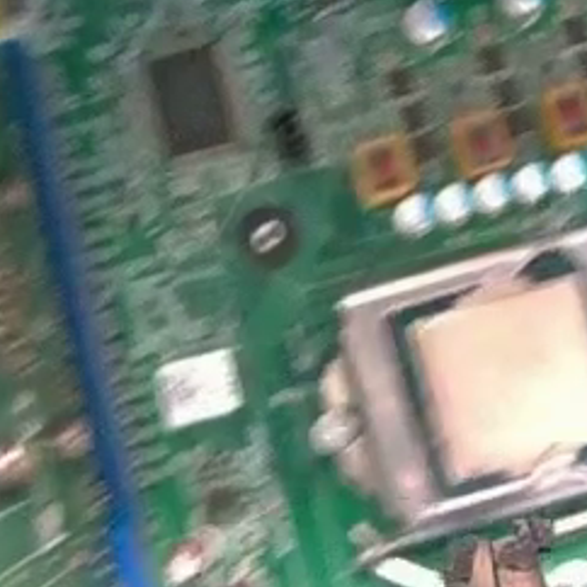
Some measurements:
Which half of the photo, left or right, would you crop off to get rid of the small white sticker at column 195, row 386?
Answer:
left
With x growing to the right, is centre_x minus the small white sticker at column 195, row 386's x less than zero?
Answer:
no
